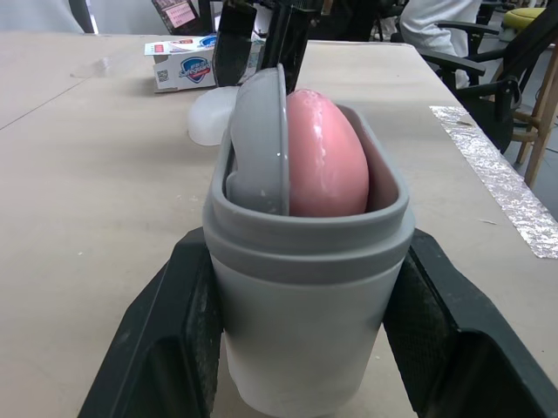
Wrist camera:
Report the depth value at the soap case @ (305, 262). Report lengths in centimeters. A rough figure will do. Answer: About 6 cm
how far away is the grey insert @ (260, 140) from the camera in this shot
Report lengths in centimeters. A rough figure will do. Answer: About 7 cm
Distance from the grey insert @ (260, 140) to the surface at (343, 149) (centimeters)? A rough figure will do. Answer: About 2 cm
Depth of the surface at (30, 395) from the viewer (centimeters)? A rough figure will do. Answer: About 12 cm
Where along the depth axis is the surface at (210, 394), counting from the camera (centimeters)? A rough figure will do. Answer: About 7 cm
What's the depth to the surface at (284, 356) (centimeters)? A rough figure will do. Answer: About 8 cm
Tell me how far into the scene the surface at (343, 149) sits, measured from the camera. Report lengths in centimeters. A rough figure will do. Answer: About 7 cm
